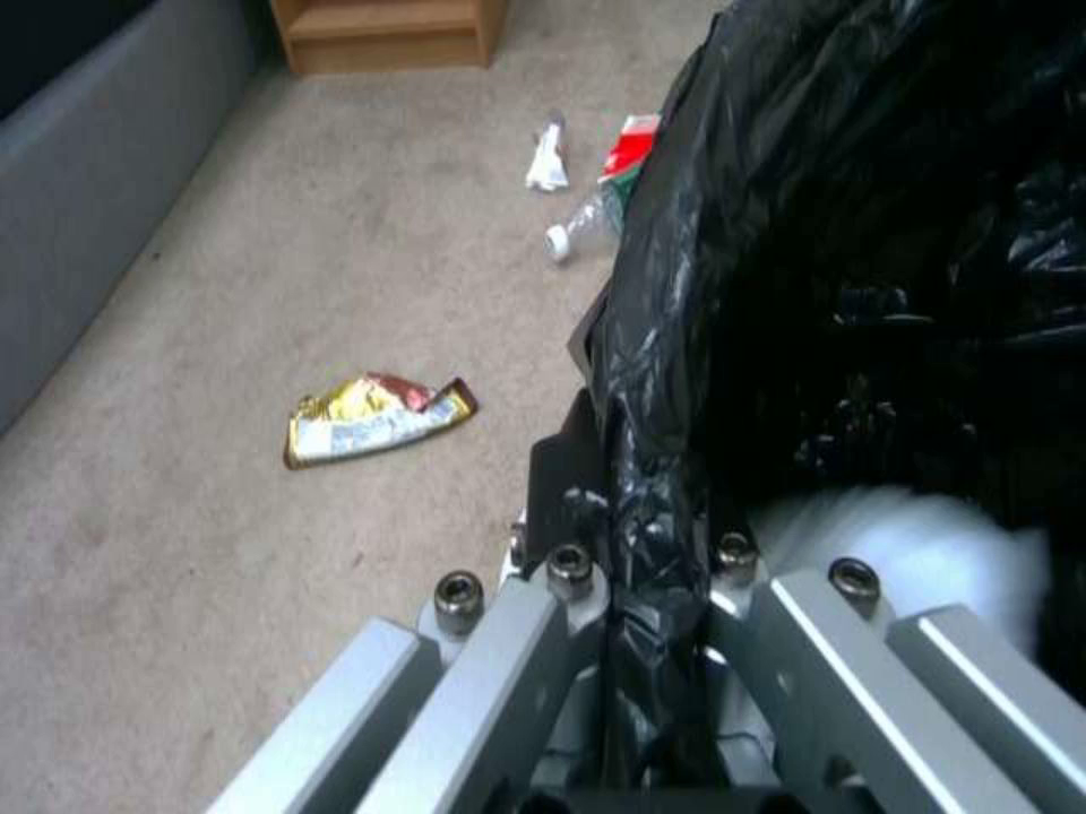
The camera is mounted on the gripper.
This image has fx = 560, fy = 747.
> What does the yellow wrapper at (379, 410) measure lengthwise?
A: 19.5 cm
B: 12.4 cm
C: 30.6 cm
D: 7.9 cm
A
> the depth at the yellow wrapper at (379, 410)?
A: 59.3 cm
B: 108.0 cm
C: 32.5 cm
A
